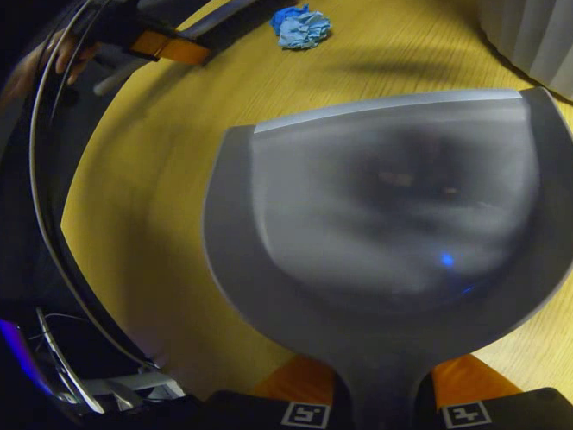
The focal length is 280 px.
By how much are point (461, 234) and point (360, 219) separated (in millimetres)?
55

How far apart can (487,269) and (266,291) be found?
0.116 meters

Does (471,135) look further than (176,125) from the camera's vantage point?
No

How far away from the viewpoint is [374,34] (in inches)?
6.98

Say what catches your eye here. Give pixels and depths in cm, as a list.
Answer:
- dustpan (395,217): 13.7 cm
- blue scraps (300,26): 18.2 cm

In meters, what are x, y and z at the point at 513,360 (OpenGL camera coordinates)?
(0.112, -0.093, -0.090)

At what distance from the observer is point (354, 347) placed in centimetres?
10.7

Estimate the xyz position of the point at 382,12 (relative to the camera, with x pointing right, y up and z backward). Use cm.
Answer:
(6.6, 21.6, -18.1)

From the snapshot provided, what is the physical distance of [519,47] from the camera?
92mm

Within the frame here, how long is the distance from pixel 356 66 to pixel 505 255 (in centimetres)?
17.9

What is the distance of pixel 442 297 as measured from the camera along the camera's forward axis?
116mm

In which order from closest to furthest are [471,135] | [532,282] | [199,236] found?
[532,282], [471,135], [199,236]

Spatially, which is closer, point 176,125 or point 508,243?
point 508,243

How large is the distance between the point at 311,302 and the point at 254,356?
79 millimetres

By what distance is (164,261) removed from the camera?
23.8 cm

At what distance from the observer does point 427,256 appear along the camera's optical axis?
125 millimetres

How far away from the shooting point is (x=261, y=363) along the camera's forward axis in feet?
0.564

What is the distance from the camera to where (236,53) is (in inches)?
10.17
